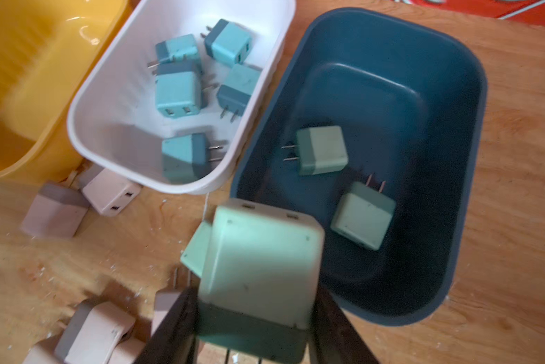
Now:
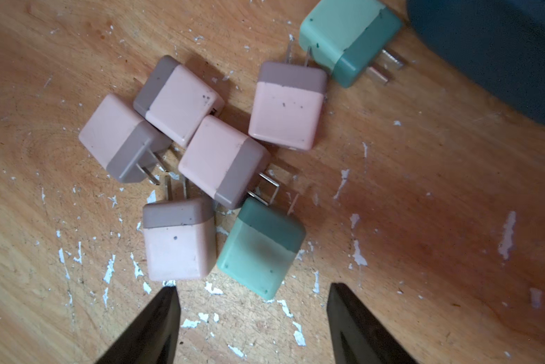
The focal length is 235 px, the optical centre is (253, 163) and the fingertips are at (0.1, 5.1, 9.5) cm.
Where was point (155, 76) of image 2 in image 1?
[73, 323]
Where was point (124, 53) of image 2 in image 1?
[53, 289]
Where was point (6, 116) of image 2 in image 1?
out of view
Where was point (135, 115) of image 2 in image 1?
[56, 362]
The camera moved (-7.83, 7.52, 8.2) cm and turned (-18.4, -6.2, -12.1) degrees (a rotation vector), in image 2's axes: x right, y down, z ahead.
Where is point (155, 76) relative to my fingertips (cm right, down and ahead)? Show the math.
In image 1: (73, 323)
Lens distortion: small, but non-square pixels can throw off triangulation
Estimated depth: about 15.5 cm
Right of the camera: about -6.4 cm
Down from the camera: about -5.3 cm
From the fingertips = (right, down, depth) - fingertips = (-6.4, -5.3, 15.5) - (0.1, 5.1, 9.5) = (-6.5, -10.4, 6.0) cm
Between the fingers? no
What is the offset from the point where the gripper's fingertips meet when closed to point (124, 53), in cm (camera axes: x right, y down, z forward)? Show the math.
In image 1: (53, 289)
Lens distortion: small, but non-square pixels can throw off triangulation
Estimated depth: about 18.6 cm
Right of the camera: about -10.2 cm
Down from the camera: about -8.1 cm
From the fingertips = (right, down, depth) - fingertips = (-10.2, -8.1, 18.6) - (0.1, 5.1, 9.5) = (-10.3, -13.2, 9.1) cm
Between the fingers? no
